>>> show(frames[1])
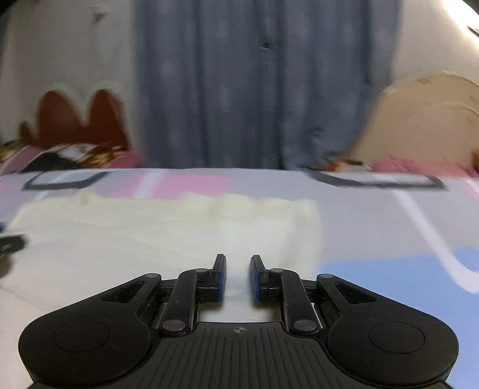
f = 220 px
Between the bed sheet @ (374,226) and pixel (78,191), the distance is 0.403 meters.
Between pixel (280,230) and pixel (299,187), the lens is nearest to pixel (280,230).
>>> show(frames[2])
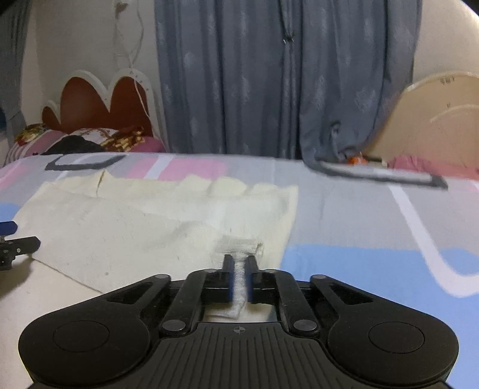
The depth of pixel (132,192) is 0.265 meters.
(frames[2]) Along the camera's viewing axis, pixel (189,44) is 0.879 meters out.
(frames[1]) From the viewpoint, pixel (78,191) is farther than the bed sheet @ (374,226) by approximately 0.088 meters.
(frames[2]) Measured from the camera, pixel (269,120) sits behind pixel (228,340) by 1.058 meters.
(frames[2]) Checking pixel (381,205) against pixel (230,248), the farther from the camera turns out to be pixel (381,205).
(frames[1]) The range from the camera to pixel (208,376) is 0.040 meters.
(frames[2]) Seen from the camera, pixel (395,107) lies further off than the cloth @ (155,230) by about 0.642 meters.
